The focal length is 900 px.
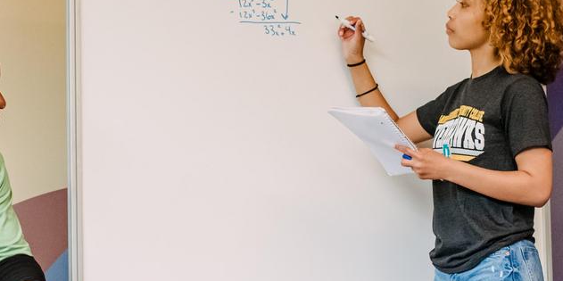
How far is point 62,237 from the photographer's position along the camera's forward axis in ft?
8.46

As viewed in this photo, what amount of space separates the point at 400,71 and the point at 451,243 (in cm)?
60

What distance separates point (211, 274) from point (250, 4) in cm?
67

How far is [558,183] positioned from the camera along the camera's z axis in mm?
3384

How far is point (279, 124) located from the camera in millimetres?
2284

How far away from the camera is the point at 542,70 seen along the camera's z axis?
83.0 inches

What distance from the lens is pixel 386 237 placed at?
2.44 meters

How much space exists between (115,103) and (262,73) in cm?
41

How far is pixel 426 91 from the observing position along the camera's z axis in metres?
2.53

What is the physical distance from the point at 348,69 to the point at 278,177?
0.36m

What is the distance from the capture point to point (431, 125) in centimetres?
235

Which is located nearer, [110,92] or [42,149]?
[110,92]

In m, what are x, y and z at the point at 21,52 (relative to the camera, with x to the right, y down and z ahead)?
(-0.74, -0.25, 2.53)

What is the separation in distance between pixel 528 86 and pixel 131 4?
0.91 metres

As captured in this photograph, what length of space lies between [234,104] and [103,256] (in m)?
0.50

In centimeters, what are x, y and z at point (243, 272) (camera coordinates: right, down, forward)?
(-9, 32, 220)

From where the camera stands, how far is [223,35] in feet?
7.29

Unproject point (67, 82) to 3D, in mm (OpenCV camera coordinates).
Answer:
(-483, -131, 2008)

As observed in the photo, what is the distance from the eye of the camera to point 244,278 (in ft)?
7.20

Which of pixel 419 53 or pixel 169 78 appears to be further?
pixel 419 53

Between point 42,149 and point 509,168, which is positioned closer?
point 509,168
